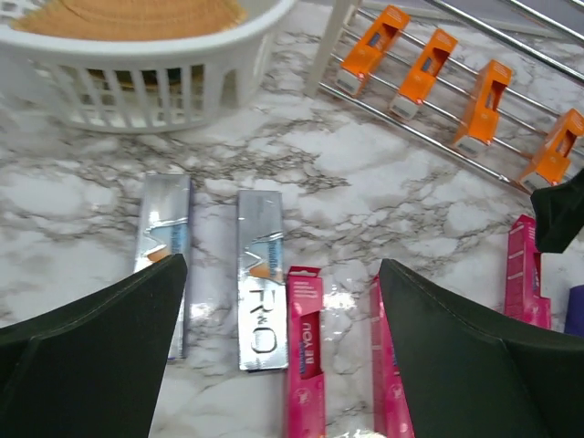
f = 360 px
Depth to the point at (188,208), please. Measure in cm. Answer: 37.2cm
The point at (220,203) is how far from the camera (cm)? Answer: 42.3cm
Q: distance between the point at (188,208) and the point at (279,315) (cm)? Answer: 14.4cm
Can you tell how far the point at (163,245) is from the camera (cm)? Answer: 35.3cm
Measure the straight-line distance from the point at (163,245) to the point at (220,203). Measure in cm. Answer: 9.3cm
